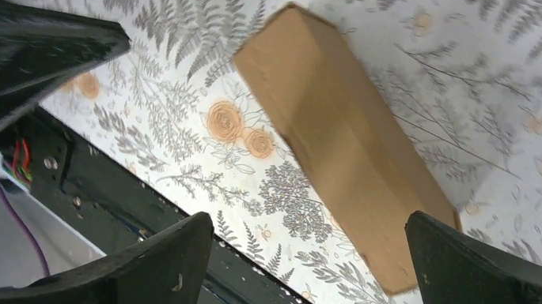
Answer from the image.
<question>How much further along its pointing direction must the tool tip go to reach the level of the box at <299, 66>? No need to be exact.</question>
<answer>9 centimeters.</answer>
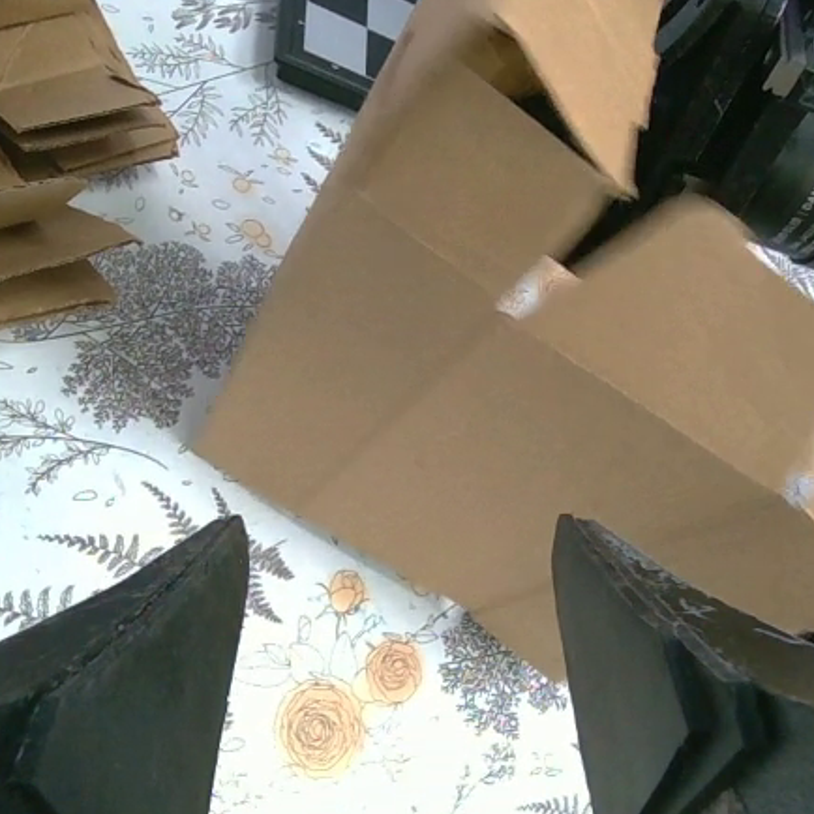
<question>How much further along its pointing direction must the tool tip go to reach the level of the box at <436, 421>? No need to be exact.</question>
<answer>8 centimeters.</answer>
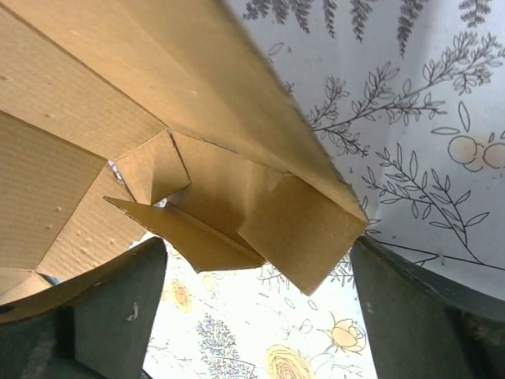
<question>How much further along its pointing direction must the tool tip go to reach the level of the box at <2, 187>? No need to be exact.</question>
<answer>4 centimeters.</answer>
